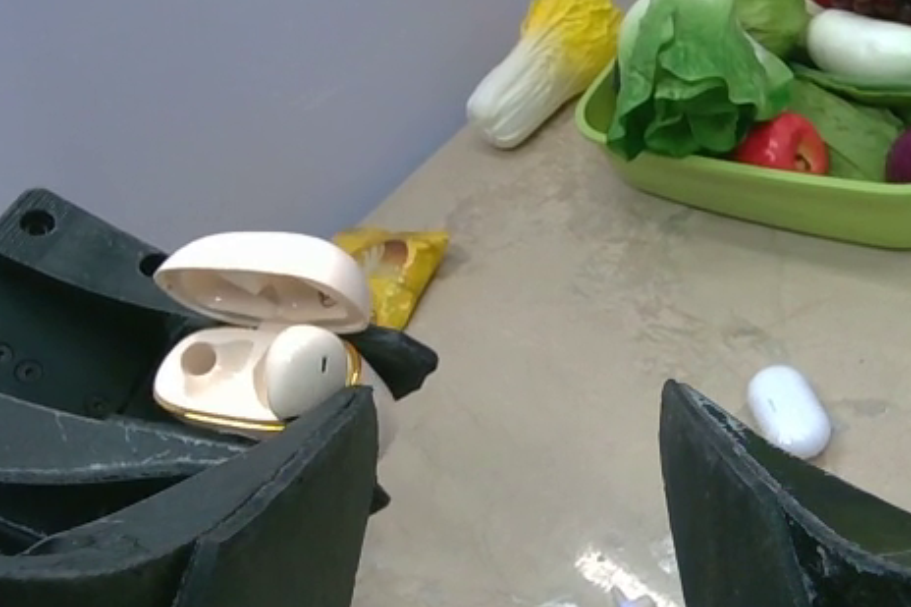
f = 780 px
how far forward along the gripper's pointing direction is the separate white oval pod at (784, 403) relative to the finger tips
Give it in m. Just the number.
0.18

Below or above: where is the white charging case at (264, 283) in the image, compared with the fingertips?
above

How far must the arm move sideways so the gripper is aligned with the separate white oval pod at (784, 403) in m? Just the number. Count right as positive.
0.17

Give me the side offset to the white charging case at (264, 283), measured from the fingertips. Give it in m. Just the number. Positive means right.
-0.05

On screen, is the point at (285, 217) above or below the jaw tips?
above

